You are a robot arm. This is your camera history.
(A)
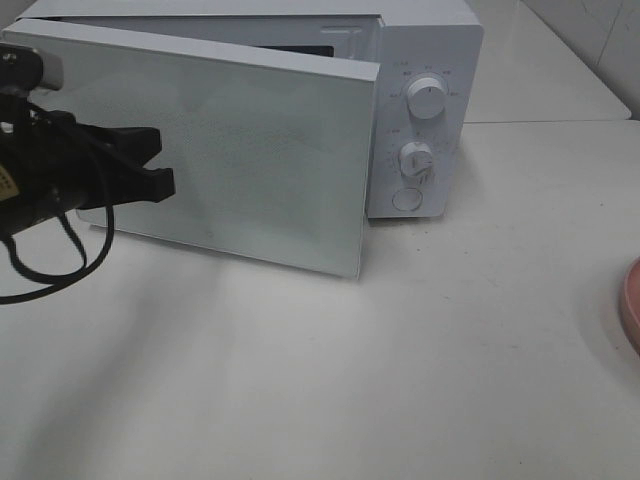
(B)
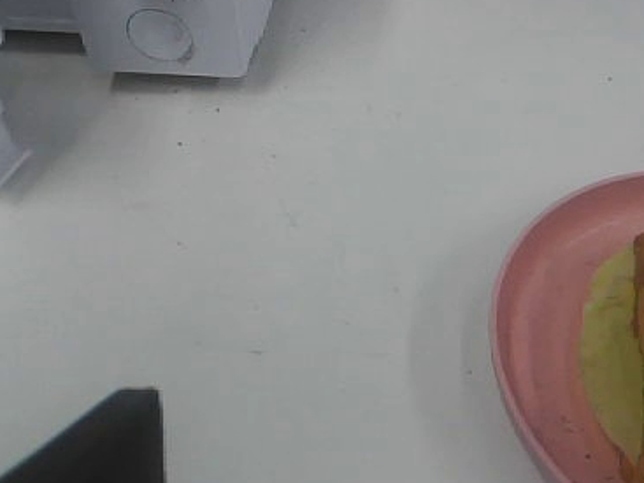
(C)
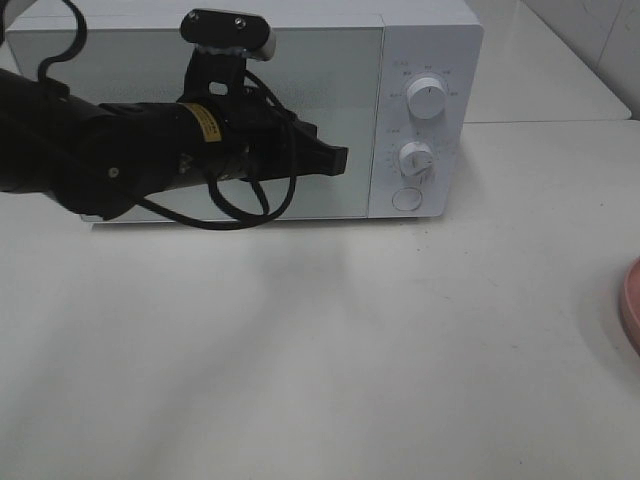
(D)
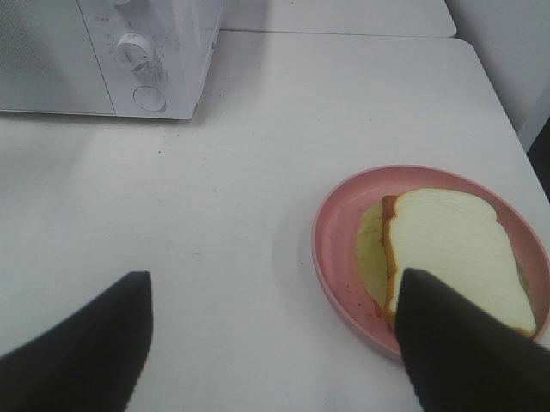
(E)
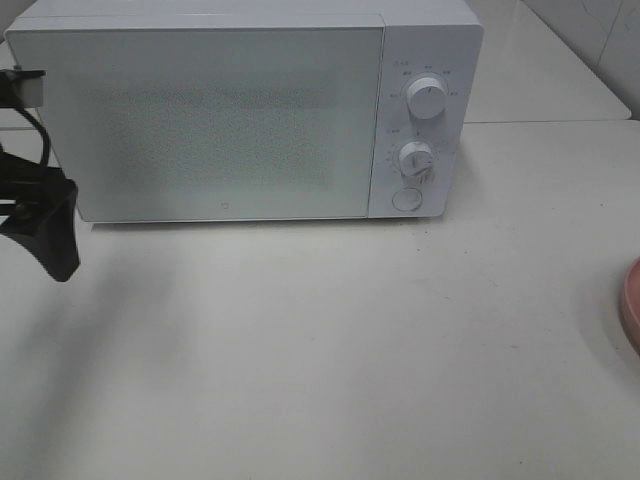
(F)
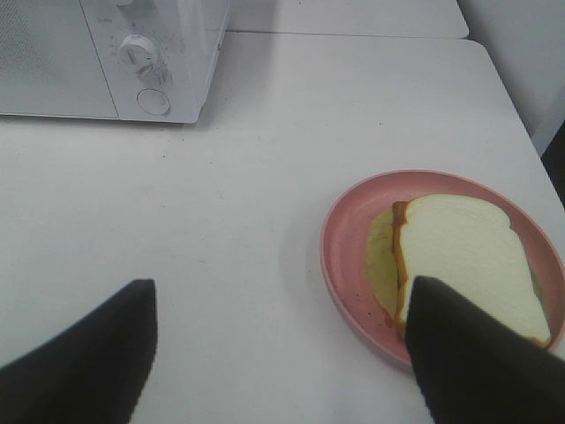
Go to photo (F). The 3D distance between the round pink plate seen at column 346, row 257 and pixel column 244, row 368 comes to five inches.
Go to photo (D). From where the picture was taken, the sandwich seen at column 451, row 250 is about fourteen inches away.
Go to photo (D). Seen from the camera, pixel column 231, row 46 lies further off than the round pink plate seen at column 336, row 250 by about ten inches.
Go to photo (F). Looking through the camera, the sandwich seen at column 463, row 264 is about fourteen inches away.
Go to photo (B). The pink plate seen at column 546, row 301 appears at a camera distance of sixteen inches.
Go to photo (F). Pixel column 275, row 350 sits fourteen inches from the camera.
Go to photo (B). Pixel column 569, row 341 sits fifteen inches from the camera.
